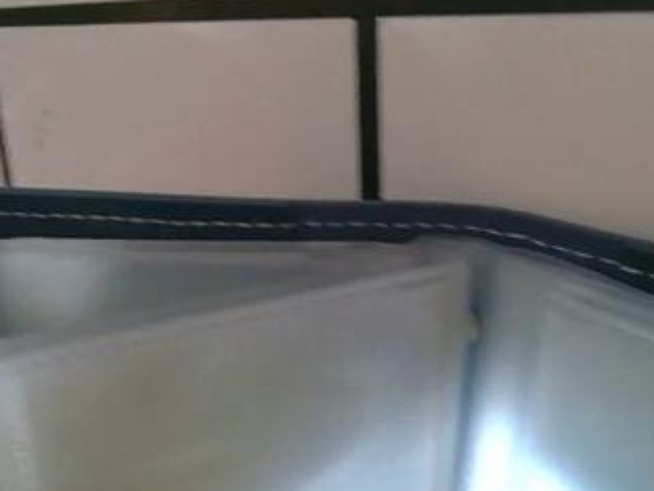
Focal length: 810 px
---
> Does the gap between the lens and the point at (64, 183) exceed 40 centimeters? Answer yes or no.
No.
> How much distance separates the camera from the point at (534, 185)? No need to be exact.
About 10 centimeters.
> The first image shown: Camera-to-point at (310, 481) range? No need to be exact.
About 11 centimeters.
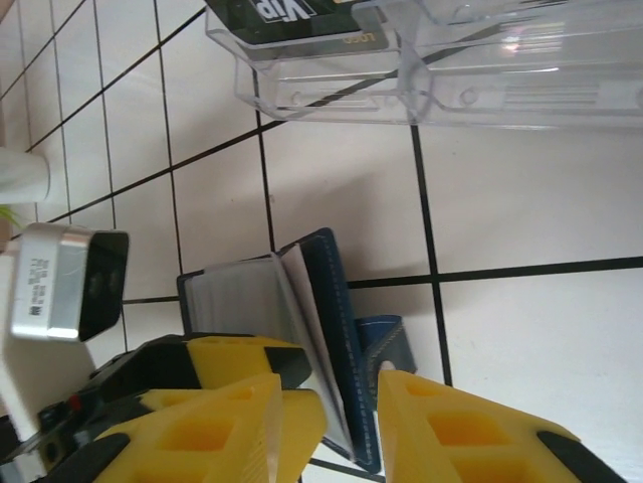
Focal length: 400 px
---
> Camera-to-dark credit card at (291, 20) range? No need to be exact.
About 17 centimeters.
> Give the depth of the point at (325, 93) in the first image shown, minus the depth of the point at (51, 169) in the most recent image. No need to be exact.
-34 centimeters.
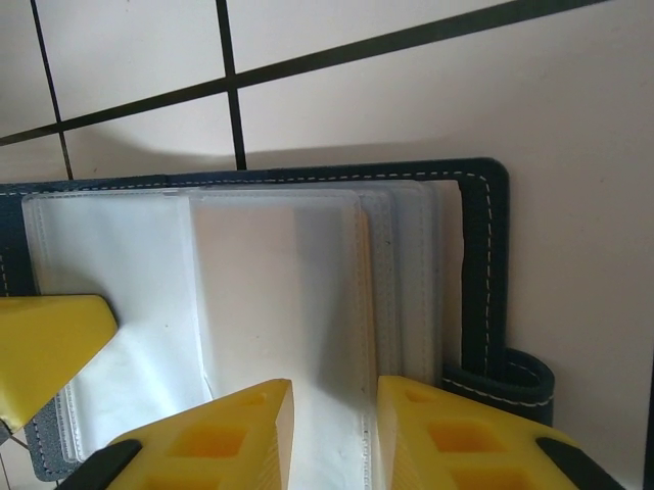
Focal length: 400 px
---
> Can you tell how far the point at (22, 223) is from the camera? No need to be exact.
About 14 centimeters.
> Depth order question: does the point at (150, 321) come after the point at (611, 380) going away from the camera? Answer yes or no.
Yes.
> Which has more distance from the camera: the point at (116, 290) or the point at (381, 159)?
The point at (116, 290).
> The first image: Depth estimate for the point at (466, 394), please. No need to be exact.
About 12 centimeters.
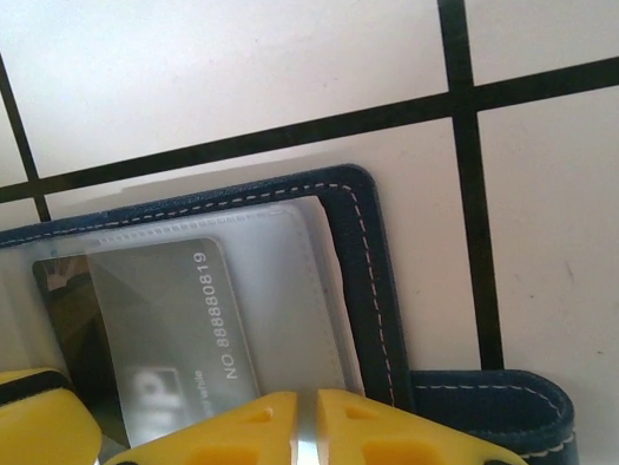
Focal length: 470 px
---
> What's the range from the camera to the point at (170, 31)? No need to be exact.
About 9 centimeters.
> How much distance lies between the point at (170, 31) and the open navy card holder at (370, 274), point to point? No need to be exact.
About 6 centimeters.
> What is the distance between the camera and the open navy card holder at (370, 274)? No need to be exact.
About 8 centimeters.
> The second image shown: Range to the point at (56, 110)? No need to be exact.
About 44 centimeters.
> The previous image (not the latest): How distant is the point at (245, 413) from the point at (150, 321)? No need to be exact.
About 7 centimeters.
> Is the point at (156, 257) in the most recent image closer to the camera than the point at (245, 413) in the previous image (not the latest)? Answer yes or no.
No.
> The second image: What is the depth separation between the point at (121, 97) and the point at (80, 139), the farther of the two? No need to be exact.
About 5 centimeters.
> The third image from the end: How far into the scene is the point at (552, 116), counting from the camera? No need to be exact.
About 15 centimeters.
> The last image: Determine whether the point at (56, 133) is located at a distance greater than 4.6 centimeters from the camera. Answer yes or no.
Yes.
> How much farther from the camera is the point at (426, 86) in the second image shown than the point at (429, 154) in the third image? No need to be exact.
9 centimeters.
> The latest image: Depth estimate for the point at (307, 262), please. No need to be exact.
About 9 centimeters.
